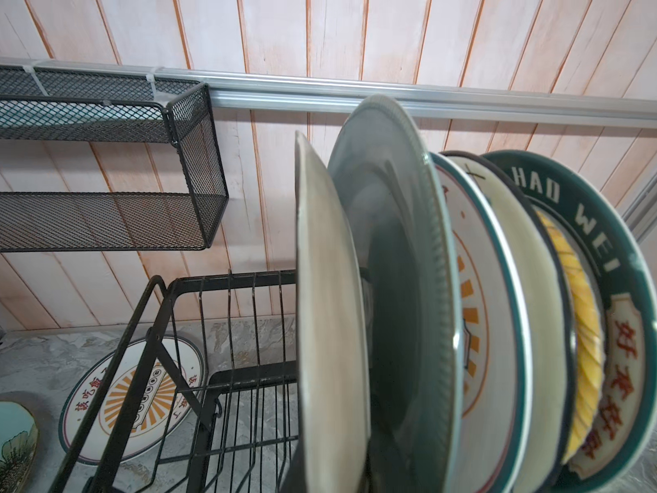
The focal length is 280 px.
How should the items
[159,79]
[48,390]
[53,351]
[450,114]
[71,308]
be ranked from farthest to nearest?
[71,308], [53,351], [48,390], [450,114], [159,79]

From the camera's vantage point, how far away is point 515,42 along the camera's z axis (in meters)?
0.351

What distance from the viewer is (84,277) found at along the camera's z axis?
1.609ft

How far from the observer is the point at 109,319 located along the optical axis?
1.786 feet

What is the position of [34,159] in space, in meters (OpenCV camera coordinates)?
(-0.379, -0.105, 0.386)

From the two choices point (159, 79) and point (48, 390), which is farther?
point (48, 390)

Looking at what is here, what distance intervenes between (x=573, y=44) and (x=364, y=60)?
281 mm

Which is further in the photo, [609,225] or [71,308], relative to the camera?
[71,308]

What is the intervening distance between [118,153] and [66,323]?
1.169 feet

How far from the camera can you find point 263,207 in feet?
1.483

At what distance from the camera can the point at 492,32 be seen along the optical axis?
34.4cm

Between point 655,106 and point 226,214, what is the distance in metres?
0.641

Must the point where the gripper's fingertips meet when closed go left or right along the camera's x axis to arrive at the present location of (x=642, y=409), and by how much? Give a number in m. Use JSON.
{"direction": "right", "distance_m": 0.104}

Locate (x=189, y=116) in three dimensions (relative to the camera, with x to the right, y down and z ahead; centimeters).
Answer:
(-12.5, -10.9, 26.2)

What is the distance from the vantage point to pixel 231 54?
341mm

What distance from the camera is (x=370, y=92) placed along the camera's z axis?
0.338m

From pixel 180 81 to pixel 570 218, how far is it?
0.360 meters

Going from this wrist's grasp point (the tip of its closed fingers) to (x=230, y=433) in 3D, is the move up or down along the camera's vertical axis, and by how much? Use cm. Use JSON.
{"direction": "down", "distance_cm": 19.4}

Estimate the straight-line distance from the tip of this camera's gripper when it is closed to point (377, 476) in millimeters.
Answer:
26

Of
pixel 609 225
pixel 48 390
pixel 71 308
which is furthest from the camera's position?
pixel 71 308

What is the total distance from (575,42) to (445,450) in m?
0.515

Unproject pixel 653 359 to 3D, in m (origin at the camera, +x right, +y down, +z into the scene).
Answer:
(0.115, 0.037, 0.089)

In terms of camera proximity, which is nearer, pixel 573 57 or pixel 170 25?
pixel 170 25

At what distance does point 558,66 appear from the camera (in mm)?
369

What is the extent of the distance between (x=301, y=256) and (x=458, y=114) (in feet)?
1.237

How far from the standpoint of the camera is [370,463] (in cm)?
7.0

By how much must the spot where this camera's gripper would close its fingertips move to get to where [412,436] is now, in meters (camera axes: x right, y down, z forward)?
(0.019, -0.004, -0.018)
